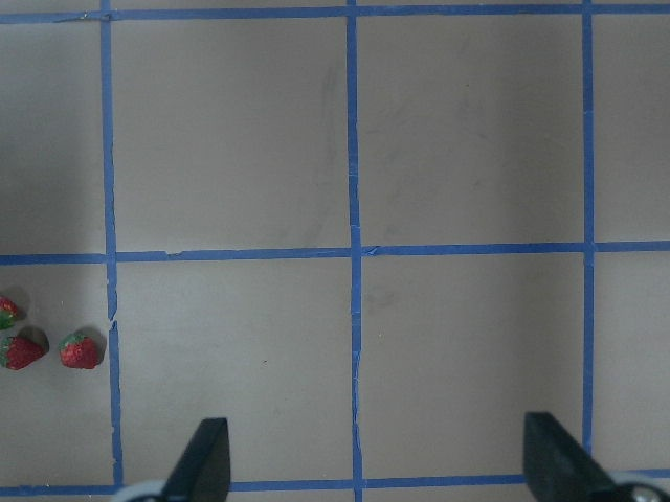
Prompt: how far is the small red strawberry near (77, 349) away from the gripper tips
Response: Approximately 40 cm.

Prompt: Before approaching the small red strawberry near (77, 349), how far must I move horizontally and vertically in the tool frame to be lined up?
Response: Left: 26 cm, down: 7 cm.

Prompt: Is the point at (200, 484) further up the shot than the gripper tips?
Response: No.

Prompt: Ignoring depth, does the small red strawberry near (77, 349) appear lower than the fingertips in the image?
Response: No.

